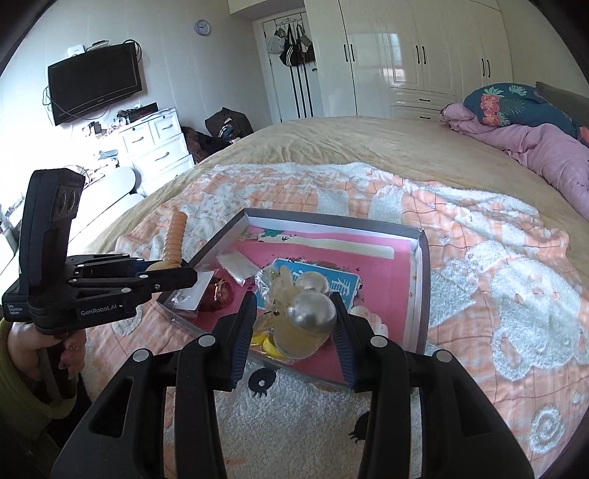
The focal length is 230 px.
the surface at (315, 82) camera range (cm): 257.9
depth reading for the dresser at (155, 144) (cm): 125.3
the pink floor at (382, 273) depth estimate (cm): 27.8
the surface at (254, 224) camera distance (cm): 40.6
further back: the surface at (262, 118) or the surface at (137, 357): surface at (262, 118)
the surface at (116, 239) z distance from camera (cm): 46.2
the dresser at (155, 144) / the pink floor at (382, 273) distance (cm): 162.0
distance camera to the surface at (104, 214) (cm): 96.7
